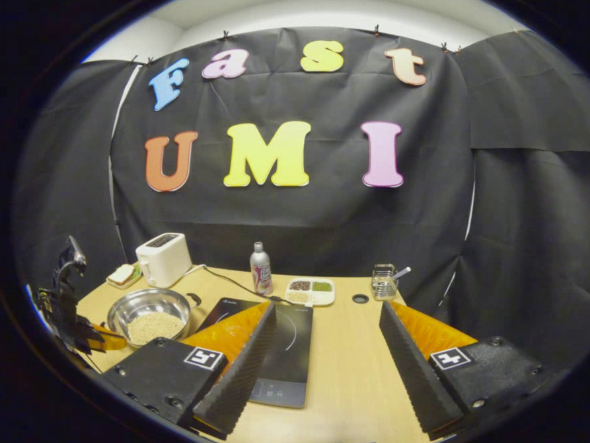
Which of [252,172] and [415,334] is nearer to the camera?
[415,334]

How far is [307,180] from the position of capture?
2.731 feet

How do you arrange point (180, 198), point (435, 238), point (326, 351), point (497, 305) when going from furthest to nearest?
point (180, 198)
point (435, 238)
point (497, 305)
point (326, 351)

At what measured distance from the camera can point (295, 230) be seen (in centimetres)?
86.5

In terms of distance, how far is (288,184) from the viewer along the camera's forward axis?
84.6 centimetres

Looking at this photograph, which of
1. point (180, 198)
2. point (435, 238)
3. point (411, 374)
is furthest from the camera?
point (180, 198)

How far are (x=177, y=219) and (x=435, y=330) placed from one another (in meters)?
1.056

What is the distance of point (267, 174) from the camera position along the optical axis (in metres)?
0.844

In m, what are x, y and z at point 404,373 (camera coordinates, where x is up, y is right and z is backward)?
(-0.089, 0.051, -0.071)

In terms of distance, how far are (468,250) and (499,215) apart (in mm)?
244

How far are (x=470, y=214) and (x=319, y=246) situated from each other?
0.703 m

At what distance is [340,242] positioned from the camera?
851mm

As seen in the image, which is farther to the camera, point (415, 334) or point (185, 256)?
point (185, 256)

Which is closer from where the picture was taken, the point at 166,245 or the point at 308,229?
the point at 166,245

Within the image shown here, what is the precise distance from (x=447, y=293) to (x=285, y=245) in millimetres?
842

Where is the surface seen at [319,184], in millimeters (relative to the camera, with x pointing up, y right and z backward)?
(163, 94, -825)

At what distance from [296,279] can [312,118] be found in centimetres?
72.5

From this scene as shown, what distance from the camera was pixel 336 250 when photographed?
2.828 ft

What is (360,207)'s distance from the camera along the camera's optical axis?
0.809m

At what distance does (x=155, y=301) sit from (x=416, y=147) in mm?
1119

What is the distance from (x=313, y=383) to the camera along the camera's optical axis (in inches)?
12.10

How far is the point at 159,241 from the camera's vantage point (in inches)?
28.38

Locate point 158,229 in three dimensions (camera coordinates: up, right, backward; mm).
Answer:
(-40, -710, -941)
